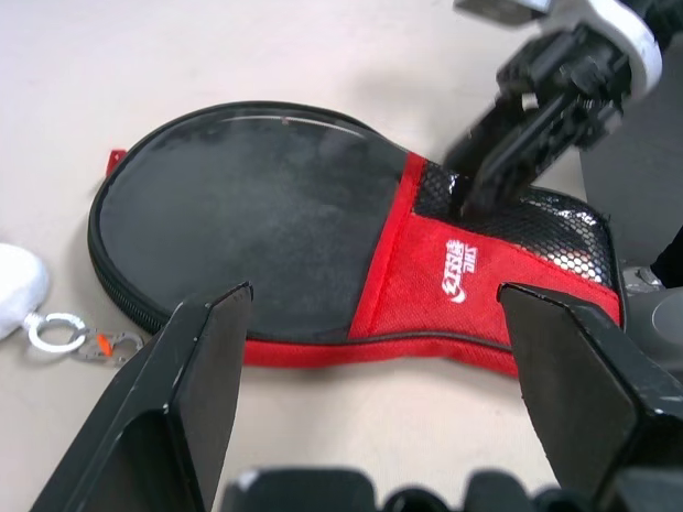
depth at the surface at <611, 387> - 2.5 inches
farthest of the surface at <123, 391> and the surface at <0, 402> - the surface at <0, 402>
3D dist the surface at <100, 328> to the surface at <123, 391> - 5.4 inches
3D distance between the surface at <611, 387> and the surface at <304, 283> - 6.0 inches
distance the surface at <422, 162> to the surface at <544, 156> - 2.7 inches
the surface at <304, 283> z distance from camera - 8.0 inches
